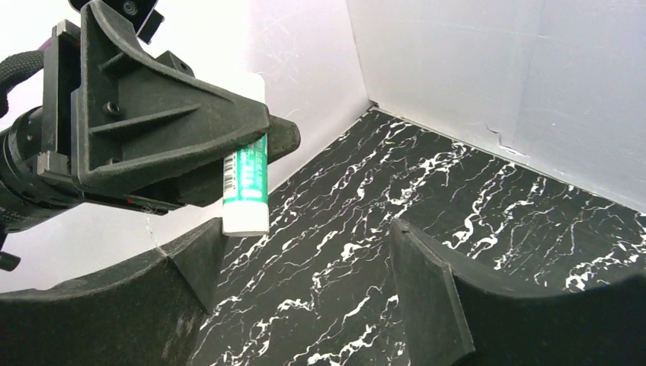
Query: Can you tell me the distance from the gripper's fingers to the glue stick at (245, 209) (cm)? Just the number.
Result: 2.9
